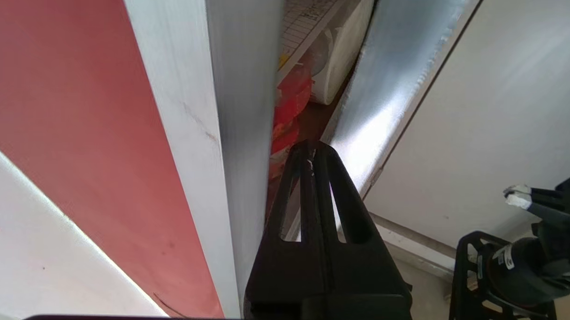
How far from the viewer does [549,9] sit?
58.4 centimetres

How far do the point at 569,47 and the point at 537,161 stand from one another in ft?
1.115

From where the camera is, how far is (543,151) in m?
0.799

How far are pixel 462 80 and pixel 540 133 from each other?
252mm

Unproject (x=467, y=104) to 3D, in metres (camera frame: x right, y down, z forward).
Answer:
(0.474, -0.143, 0.784)

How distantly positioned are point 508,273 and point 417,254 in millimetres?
1070

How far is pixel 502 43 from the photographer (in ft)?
2.140

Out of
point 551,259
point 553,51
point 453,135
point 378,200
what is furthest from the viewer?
point 378,200

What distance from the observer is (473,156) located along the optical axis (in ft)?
2.954

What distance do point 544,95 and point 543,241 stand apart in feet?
1.558

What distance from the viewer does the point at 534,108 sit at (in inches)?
28.59

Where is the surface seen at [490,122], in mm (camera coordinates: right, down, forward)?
(542, -100, 794)

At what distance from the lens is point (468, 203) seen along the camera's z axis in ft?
3.471

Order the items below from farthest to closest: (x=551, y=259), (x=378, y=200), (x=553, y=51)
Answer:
(x=378, y=200) > (x=553, y=51) > (x=551, y=259)

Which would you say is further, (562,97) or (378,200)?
(378,200)

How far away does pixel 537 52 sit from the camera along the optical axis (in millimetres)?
641

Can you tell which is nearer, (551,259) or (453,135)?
(551,259)

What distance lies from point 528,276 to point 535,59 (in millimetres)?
490

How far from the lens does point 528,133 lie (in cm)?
78.0

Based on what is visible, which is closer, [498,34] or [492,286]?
[492,286]

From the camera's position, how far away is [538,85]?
686 mm

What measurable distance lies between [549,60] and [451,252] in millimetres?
931

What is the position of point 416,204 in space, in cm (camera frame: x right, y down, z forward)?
(50.9, 17.0, 116.5)
